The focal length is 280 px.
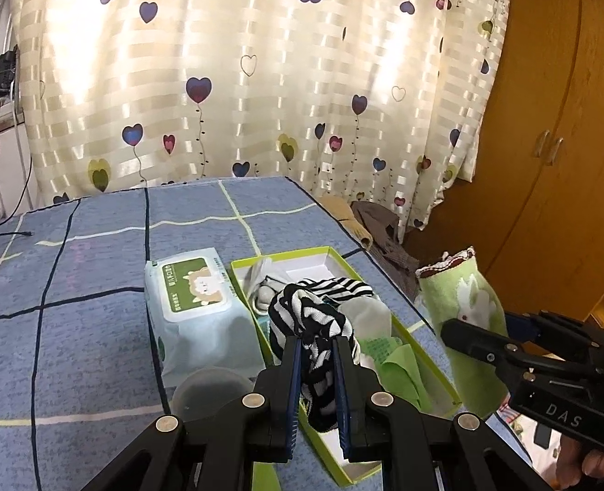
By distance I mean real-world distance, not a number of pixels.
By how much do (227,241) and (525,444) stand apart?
52.0 cm

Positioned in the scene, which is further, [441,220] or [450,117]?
[441,220]

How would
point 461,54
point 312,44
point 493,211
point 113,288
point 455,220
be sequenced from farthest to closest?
point 455,220 > point 493,211 > point 461,54 > point 312,44 > point 113,288

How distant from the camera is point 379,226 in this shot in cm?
94.8

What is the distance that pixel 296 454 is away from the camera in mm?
197

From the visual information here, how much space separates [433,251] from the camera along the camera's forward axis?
105.4 cm

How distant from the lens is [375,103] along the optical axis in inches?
30.66

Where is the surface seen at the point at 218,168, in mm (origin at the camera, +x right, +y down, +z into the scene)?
(-212, -198, 679)

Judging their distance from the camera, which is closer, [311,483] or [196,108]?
[311,483]

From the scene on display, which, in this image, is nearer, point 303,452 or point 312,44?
point 303,452

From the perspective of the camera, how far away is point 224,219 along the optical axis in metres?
0.48

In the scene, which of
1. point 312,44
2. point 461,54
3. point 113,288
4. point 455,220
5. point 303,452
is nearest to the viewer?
point 303,452

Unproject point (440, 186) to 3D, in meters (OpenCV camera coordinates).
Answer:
(0.487, -0.218, 0.905)

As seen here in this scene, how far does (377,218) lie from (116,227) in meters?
0.82

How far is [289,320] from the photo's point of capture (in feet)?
0.42

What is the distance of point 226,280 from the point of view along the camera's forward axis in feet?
0.89

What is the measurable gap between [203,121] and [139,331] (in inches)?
20.55

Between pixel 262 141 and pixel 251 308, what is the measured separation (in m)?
0.52

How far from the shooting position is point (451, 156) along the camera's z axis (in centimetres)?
84.3

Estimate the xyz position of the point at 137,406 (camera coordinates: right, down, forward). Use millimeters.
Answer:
(-157, 145, 199)

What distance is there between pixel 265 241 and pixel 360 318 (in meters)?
0.22

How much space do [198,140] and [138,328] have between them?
0.51 m

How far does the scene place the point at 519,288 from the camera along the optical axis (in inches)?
29.58
